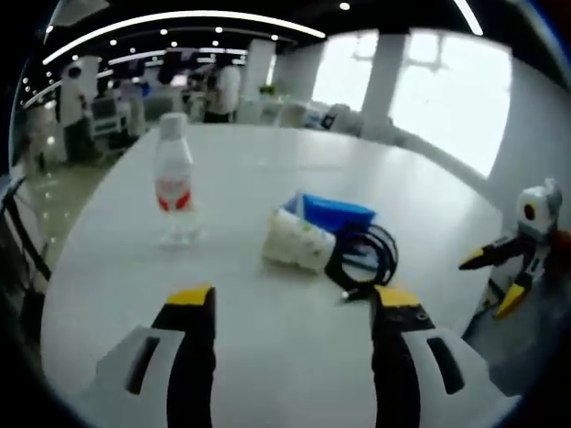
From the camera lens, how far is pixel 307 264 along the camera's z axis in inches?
9.12

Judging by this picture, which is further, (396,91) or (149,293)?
(396,91)

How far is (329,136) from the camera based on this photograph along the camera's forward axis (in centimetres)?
108.9

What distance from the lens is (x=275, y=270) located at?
0.247 meters

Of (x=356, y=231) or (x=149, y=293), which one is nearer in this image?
(x=149, y=293)

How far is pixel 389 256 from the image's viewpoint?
0.257 m

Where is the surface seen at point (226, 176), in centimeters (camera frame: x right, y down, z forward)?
(-13.8, -8.6, 43.3)

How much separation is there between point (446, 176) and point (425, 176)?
52.7 centimetres

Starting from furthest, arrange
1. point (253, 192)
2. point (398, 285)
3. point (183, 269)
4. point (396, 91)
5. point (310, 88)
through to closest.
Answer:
point (310, 88) > point (396, 91) > point (253, 192) > point (398, 285) > point (183, 269)

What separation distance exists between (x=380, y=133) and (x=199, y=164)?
5.211 feet

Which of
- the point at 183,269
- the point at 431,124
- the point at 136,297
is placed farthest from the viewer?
the point at 431,124

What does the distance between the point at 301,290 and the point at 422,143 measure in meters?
2.683

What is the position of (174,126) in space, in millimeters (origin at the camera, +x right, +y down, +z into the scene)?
(-119, -92, 167)

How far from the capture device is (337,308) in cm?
21.1

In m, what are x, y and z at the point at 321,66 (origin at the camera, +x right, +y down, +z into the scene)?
(0.811, -3.415, 3.499)

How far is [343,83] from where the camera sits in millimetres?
3108

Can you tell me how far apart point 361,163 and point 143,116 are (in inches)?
87.55

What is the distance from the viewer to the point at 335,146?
0.896 metres

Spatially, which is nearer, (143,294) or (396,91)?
(143,294)

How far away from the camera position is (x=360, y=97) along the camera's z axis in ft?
9.311

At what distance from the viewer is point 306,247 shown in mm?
223

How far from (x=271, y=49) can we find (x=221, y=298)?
604.1 cm

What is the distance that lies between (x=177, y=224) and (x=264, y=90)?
3.590m
